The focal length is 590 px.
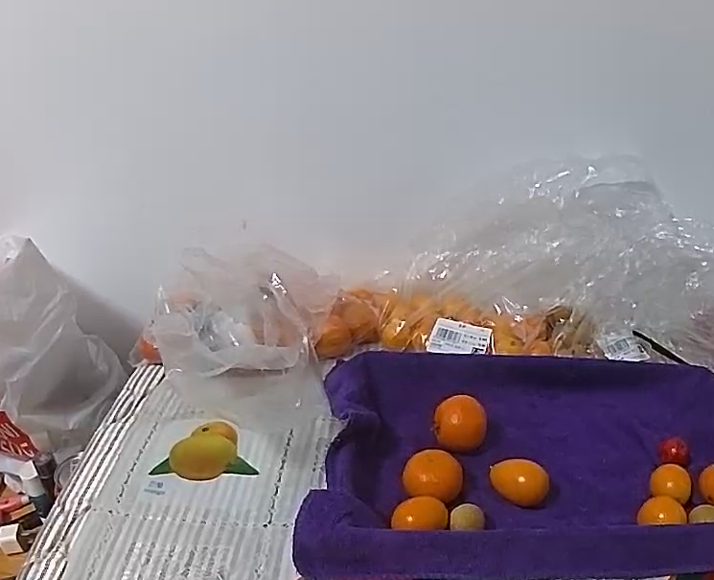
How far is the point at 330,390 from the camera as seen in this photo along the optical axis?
0.483m

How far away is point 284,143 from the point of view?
0.617 metres

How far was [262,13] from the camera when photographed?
568 millimetres

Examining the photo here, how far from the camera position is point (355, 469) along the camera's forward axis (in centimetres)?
38.4

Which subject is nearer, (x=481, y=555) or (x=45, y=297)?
(x=481, y=555)

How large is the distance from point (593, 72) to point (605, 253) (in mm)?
196

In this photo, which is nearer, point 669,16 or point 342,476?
point 342,476

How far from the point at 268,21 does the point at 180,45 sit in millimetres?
99

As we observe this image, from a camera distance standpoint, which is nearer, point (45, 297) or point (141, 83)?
point (45, 297)

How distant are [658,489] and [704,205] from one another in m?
0.370

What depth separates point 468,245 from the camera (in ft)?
2.026

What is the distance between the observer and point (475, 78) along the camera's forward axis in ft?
1.871

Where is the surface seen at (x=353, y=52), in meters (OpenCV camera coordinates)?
(-0.016, -0.245, 0.575)

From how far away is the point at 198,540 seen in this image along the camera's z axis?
36.9cm

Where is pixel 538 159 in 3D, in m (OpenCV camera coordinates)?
(0.181, -0.142, 0.591)

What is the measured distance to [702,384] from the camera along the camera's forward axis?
468mm

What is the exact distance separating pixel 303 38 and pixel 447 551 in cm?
50.0

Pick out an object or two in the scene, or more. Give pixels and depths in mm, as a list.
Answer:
- purple towel tray (548, 541): 314 mm
- oranges (432, 475): 377 mm
